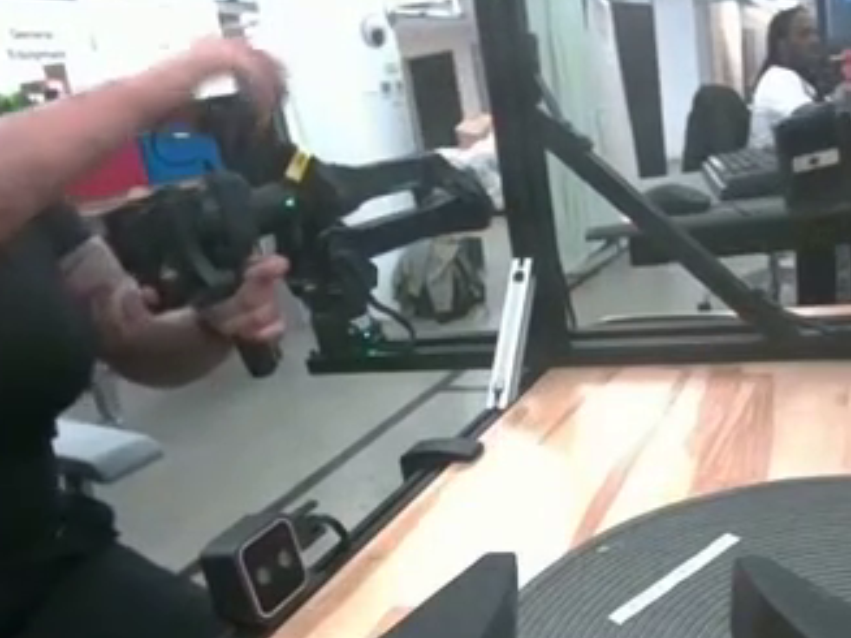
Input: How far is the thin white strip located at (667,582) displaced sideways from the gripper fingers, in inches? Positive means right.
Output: 2.0
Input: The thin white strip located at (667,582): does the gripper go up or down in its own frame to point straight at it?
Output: down
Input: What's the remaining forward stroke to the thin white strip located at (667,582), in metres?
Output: 0.287
